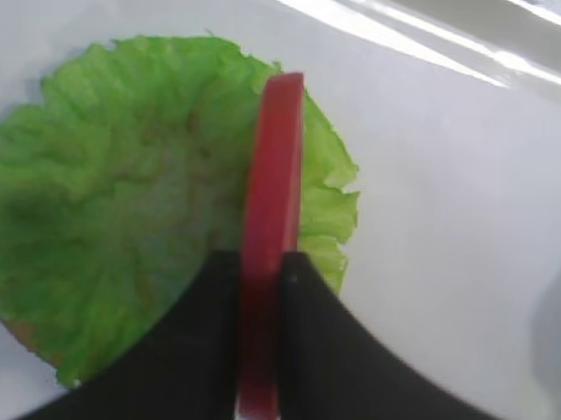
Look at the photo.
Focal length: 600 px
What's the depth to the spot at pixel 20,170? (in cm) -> Maybe 19.0 cm.
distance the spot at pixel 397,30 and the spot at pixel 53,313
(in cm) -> My estimate is 14.8 cm.
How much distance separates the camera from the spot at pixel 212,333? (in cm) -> I'd estimate 8.5 cm.
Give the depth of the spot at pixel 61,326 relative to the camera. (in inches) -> That's 7.6 in.
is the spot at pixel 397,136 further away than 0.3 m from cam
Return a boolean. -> False
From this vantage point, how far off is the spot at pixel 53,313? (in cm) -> Somewhere near 19.3 cm.
